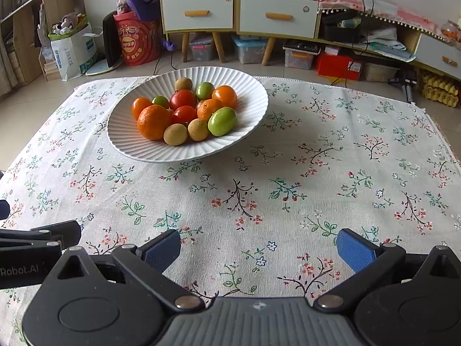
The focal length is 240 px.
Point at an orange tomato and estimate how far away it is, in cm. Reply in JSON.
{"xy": [223, 93], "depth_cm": 29.0}
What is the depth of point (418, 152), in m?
0.304
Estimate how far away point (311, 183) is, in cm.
26.2
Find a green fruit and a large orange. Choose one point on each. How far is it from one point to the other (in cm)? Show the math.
Green fruit: at (223, 120), depth ≈ 24.8 cm
Large orange: at (154, 118), depth ≈ 24.7 cm
Offset across the image ≈ 7.8 cm
Depth offset = 24.8 - 24.7 = 0.1 cm
Straight-line distance = √(offset across the image² + depth offset²) = √(7.8² + 0.1²) = 7.8 cm
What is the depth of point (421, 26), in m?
0.819
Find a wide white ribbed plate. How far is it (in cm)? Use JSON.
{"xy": [125, 137], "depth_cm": 25.2}
